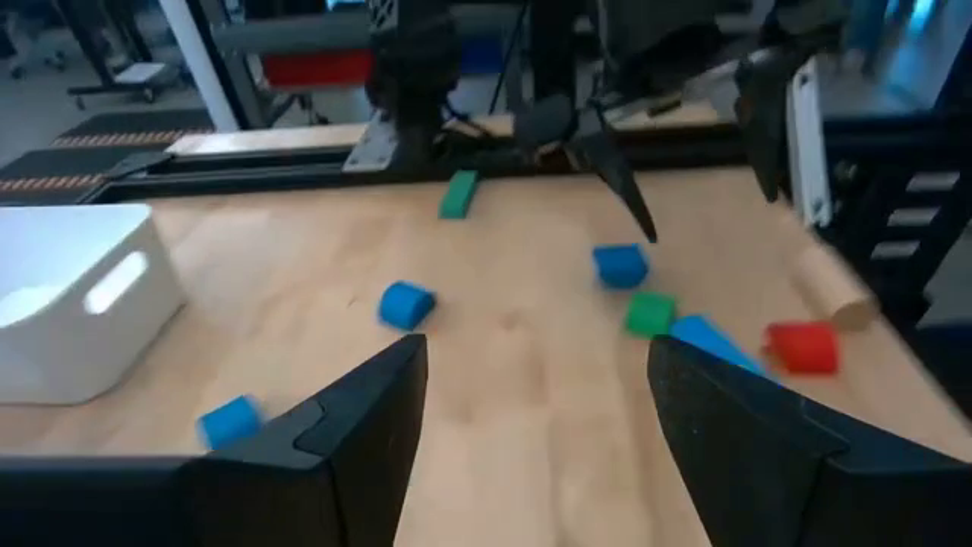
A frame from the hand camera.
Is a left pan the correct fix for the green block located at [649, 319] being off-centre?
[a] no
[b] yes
a
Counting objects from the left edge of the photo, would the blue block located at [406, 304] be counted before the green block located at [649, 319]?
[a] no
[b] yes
b
